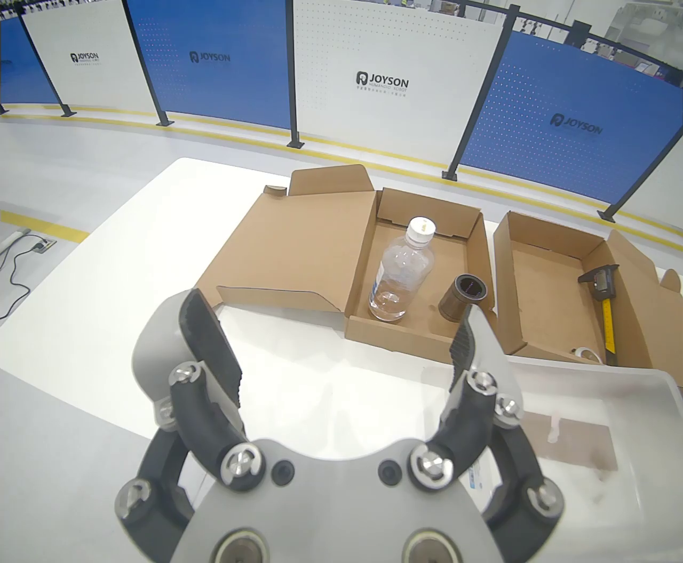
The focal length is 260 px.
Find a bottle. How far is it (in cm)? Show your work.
Pixel: (406, 263)
Edges: (382, 256), (423, 281)
Size in pixels = sqrt((423 - 382)^2 + (281 - 256)^2) = 48 px
Physical size: about 6.1 cm
Distance from the camera = focal length * physical size / size in pixels = 260 * 6.1 / 48 = 33.0 cm
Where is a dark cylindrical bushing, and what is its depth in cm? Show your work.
Pixel: (468, 290)
Edges: (442, 315), (479, 278)
Size in pixels = sqrt((479 - 442)^2 + (315 - 278)^2) = 52 px
Physical size: about 8.3 cm
Distance from the camera = focal length * physical size / size in pixels = 260 * 8.3 / 52 = 41.5 cm
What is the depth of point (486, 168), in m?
2.136
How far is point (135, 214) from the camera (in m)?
0.541
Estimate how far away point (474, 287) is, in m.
0.394
